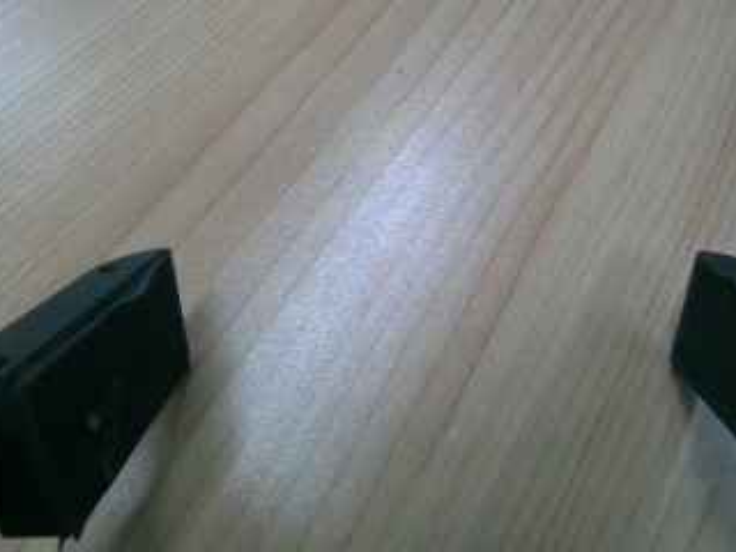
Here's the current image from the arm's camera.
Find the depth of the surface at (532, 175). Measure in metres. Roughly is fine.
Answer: About 0.11 metres.
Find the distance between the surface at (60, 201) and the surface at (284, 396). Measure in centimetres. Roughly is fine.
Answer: 7 centimetres
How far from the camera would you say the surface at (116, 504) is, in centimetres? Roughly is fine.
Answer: That's 9 centimetres.
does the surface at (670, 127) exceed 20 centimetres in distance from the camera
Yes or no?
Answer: No.
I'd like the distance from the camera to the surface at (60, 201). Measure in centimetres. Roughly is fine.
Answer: I'd estimate 11 centimetres.
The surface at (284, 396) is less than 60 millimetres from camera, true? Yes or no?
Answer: No.
